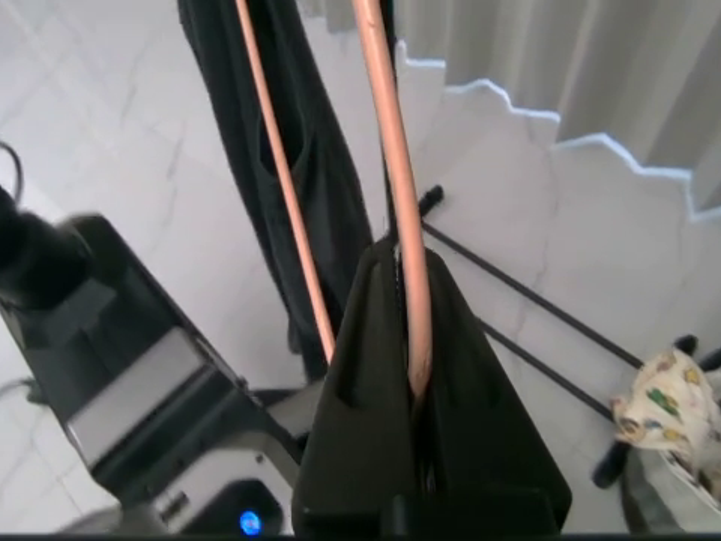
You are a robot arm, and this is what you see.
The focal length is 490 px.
Need depth of the spot at 494,137 from the camera. Answer in inches.
58.8 inches
is the spot at 158,368 behind the spot at 63,119 depth-wise
Return a boolean.
False
ok so the spot at 532,134 and the spot at 708,29, which one is further away from the camera in this shot
The spot at 532,134
Taking 28 inches as the threshold, is the spot at 670,296 beyond it from the camera? Return a boolean.
True
So how far away from us is the spot at 589,320 in this picture, in inches?
46.1 inches
